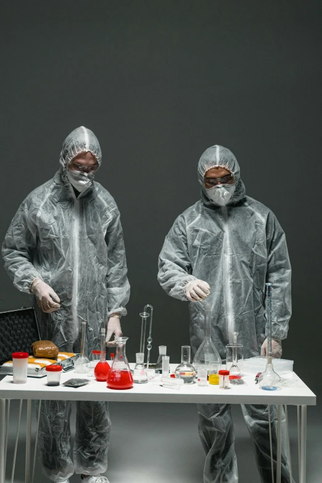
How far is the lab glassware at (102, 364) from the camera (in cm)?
247.7
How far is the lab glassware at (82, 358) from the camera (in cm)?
262.5
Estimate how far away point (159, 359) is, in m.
2.646
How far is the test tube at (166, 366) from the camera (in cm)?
254.5
